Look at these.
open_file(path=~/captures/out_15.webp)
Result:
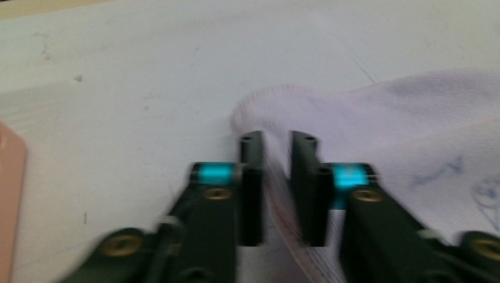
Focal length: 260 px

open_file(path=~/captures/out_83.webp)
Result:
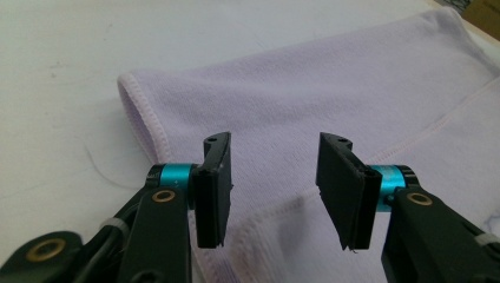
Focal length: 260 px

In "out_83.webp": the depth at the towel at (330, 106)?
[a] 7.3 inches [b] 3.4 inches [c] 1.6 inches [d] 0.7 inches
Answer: a
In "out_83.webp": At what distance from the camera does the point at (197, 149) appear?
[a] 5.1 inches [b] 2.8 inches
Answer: a
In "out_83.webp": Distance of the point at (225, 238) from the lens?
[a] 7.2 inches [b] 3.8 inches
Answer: b
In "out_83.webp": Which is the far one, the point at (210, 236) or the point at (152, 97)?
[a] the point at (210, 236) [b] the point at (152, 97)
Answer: b
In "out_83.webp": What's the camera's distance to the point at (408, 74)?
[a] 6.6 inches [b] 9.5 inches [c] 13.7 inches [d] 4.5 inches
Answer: b
